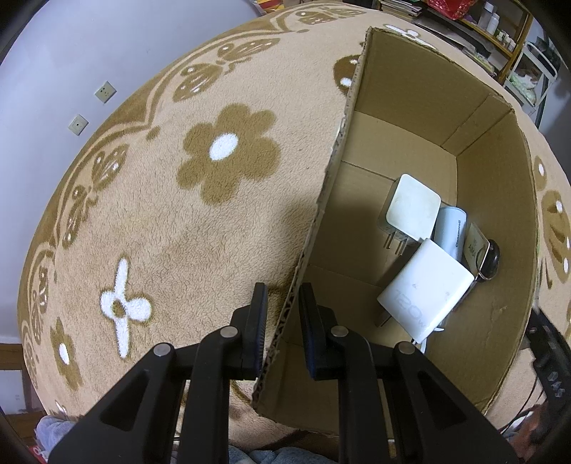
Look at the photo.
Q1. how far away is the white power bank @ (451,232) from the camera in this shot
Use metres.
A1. 0.148 metres

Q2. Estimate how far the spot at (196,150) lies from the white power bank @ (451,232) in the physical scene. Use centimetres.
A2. 26.2 centimetres

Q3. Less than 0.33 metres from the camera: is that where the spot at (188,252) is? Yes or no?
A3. yes

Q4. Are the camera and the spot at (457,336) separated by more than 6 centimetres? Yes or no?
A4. yes

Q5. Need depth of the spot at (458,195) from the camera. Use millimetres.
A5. 173 millimetres

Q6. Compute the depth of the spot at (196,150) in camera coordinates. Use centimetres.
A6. 21.5 centimetres

